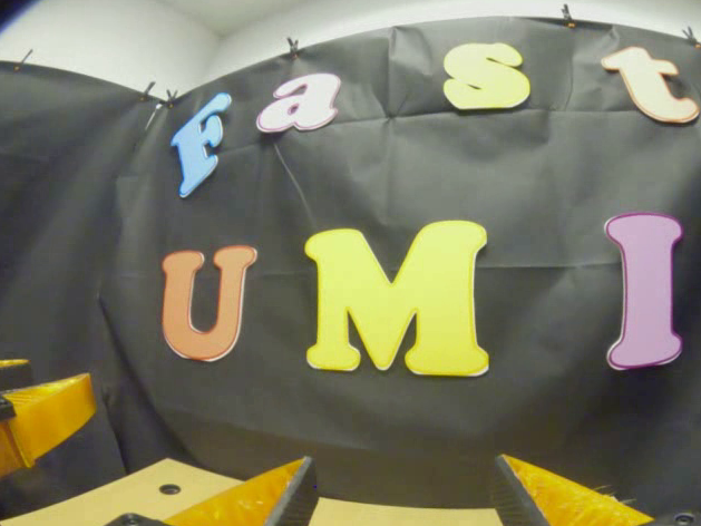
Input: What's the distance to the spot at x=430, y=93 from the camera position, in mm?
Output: about 756 mm
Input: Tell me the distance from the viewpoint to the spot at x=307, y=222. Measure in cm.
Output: about 78.5 cm
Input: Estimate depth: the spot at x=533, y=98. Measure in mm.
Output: about 670 mm
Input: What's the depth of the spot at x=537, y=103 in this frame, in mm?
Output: about 664 mm
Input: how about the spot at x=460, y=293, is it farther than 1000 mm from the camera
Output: no
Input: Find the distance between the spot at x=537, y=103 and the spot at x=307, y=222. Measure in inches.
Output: about 24.0 in
